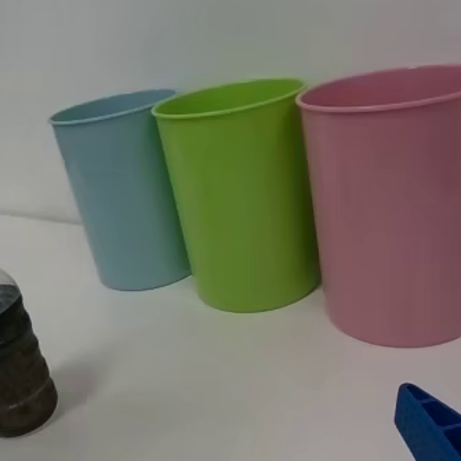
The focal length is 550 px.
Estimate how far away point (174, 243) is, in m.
0.670
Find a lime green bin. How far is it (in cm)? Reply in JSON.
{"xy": [243, 195], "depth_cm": 53.4}
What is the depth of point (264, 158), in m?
0.519
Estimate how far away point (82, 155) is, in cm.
62.0
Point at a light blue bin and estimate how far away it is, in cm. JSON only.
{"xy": [123, 189], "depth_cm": 62.8}
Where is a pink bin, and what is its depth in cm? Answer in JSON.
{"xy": [406, 203], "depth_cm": 43.0}
